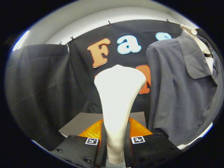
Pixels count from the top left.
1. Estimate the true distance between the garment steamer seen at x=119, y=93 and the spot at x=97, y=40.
approx. 89.1 cm
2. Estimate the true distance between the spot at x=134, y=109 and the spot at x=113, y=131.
approx. 78.6 cm
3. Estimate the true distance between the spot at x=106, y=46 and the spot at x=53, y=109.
approx. 93.8 cm
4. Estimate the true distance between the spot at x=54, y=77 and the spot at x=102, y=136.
approx. 85.9 cm
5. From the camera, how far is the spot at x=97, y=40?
approx. 73.9 cm
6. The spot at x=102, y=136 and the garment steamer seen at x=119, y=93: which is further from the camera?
the garment steamer seen at x=119, y=93
